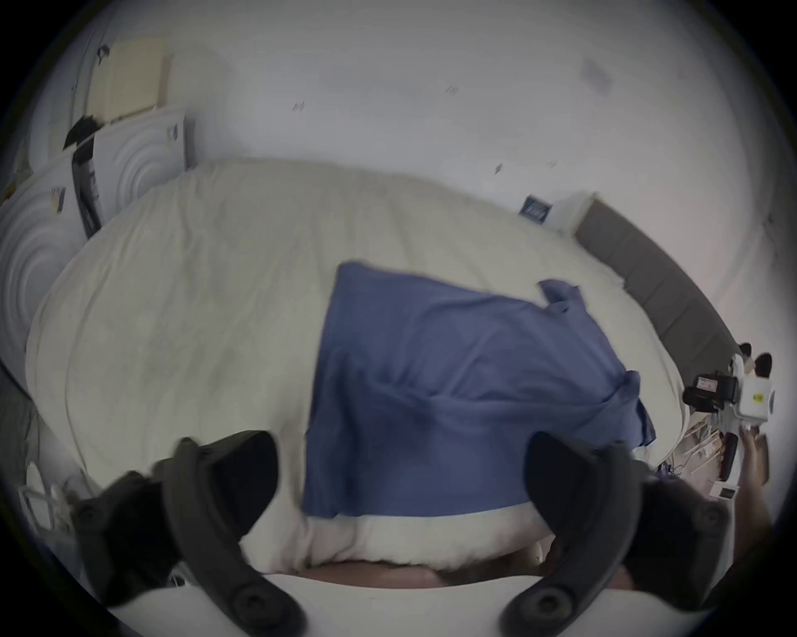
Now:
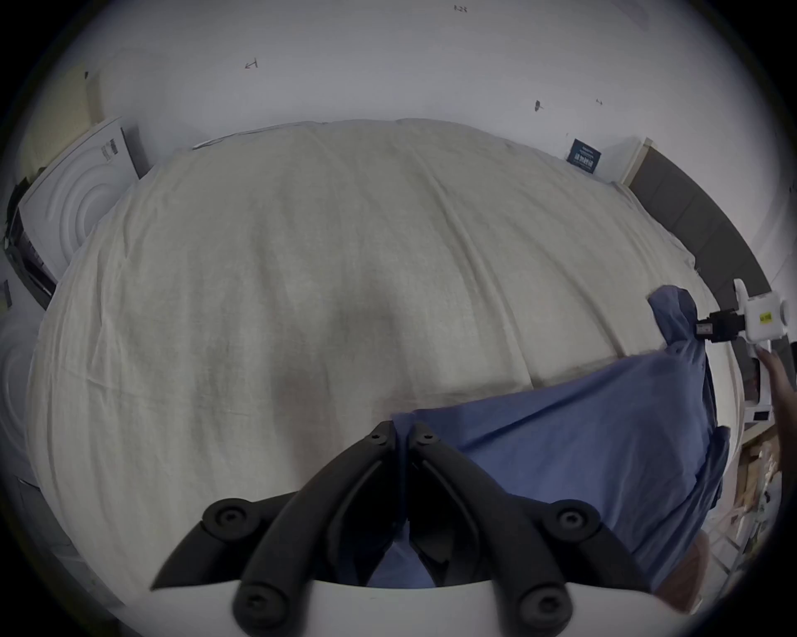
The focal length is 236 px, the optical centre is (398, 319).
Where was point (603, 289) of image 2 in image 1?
[489, 269]
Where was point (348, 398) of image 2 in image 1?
[345, 267]
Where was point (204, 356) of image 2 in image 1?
[283, 249]
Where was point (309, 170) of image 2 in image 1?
[334, 196]
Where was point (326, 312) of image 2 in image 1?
[341, 245]
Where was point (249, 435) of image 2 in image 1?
[302, 271]
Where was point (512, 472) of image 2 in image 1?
[407, 300]
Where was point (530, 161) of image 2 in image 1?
[477, 210]
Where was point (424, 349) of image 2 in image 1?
[377, 261]
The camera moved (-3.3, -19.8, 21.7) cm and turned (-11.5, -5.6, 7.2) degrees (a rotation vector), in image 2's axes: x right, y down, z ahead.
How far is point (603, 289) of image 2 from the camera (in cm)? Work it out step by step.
Match in image 1: (489, 269)
Lens distortion: too large to triangulate
Depth ≈ 23.0 cm
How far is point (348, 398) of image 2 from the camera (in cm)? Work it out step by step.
Match in image 1: (345, 267)
Lens distortion: small
With the camera's turn undone = (345, 267) rotated by (11.5, 5.6, -7.2) degrees = (357, 222)
Parallax in y = 222 - 398 = -176 px
Pixels from centre = 222 - 319 = -97 px
Depth = (focal length * move down - pixels from centre * move ahead) / parallax = (236 * (-19.8) - (-97) * 21.7) / (-176) = (-4672.8 - (-2104.9)) / (-176) = -2567.9 / (-176) = 14.6 cm
